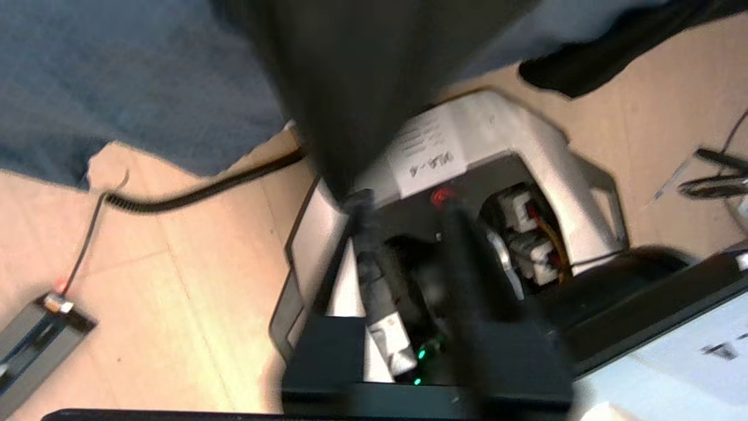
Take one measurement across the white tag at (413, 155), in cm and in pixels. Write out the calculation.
Real span ≈ 10.3 cm
Edge pixels: (389, 165), (457, 138)
Span in pixels = √((457 - 389)² + (165 - 138)²) = 73 px
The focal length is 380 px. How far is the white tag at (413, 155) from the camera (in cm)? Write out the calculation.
Depth = focal length · real span / span in pixels = 380 · 10.3 / 73 = 53.6 cm
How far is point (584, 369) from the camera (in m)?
0.18
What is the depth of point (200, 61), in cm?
21.9
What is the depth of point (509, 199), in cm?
64.3
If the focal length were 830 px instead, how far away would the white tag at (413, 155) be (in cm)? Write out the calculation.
Depth = focal length · real span / span in pixels = 830 · 10.3 / 73 = 117.1 cm
